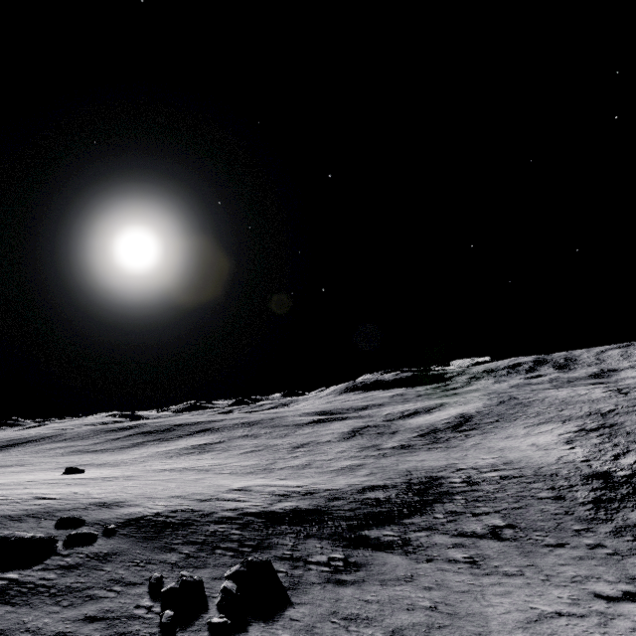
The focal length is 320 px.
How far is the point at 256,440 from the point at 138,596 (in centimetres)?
5241

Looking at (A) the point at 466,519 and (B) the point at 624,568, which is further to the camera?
(A) the point at 466,519

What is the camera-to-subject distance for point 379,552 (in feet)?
51.2

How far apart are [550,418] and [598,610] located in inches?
1773

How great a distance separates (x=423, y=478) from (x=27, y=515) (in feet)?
89.1

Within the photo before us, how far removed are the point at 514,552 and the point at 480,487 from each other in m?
9.96

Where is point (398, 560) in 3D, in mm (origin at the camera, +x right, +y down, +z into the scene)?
(3781, 11342, 14844)

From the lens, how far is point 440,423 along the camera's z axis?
186ft

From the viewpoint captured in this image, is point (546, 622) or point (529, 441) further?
point (529, 441)

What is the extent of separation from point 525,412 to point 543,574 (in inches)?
1897

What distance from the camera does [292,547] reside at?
1523 centimetres

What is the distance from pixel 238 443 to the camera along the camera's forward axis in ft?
193

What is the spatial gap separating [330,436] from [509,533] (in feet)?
130

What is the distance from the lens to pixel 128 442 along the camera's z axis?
240ft

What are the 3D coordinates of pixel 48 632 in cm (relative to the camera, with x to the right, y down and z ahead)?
(-696, 811, 820)

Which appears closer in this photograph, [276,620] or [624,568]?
[276,620]

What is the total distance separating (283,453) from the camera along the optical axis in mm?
44562

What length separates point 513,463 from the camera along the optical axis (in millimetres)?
30859

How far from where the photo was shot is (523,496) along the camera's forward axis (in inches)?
904

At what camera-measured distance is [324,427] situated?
67.3 m

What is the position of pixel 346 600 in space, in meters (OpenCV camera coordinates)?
(1.02, 10.15, 11.42)

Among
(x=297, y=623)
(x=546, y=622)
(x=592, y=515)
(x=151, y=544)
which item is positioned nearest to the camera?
(x=297, y=623)

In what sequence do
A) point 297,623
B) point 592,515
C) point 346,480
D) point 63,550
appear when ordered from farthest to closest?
point 346,480, point 592,515, point 63,550, point 297,623
